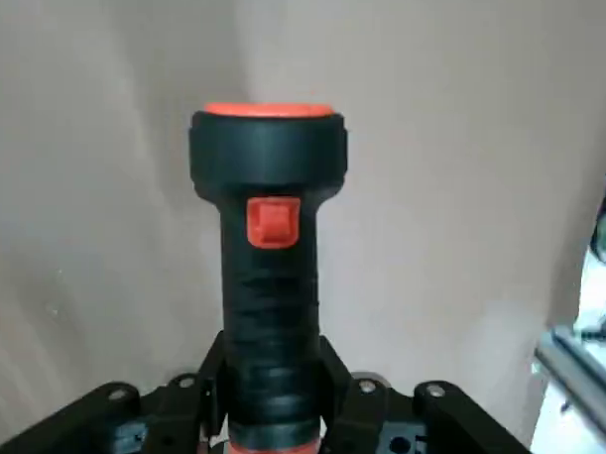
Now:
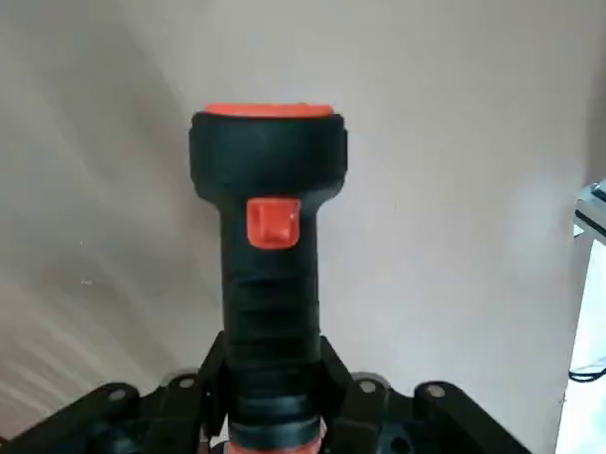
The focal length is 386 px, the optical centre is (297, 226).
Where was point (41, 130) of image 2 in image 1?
[61, 163]
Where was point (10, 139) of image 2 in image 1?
[30, 164]
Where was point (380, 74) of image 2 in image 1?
[379, 185]
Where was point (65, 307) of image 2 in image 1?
[24, 331]
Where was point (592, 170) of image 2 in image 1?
[556, 310]
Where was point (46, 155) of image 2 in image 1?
[57, 185]
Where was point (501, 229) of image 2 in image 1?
[465, 347]
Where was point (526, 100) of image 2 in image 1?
[504, 235]
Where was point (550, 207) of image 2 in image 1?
[514, 336]
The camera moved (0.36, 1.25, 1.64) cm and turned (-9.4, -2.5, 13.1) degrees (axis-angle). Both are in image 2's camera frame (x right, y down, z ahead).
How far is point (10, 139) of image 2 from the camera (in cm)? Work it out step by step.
In image 1: (30, 164)
Lens distortion: small
Corrected for the turn = (30, 164) rotated by (9.4, 2.5, -13.1) degrees = (33, 162)
Parallax in x = 33 − 10 = 23 px
Pixels from centre = 33 − 297 = -264 px
Depth = (focal length × move right − pixels from centre × move ahead) / parallax = (386 × 0.36 − (-264) × 1.64) / 23 = (138.96 − (-432.96)) / 23 = 571.92 / 23 = 24.9 cm
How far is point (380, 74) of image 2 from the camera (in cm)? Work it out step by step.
In image 1: (379, 185)
Lens distortion: small
Corrected for the turn = (379, 185) rotated by (9.4, 2.5, -13.1) degrees = (381, 98)
Parallax in y = 98 − 74 = 24 px
Pixels from centre = 98 − 226 = -128 px
Depth = (focal length × move down − pixels from centre × move ahead) / parallax = (386 × 1.25 − (-128) × 1.64) / 24 = (482.5 − (-209.92)) / 24 = 692.42 / 24 = 28.9 cm
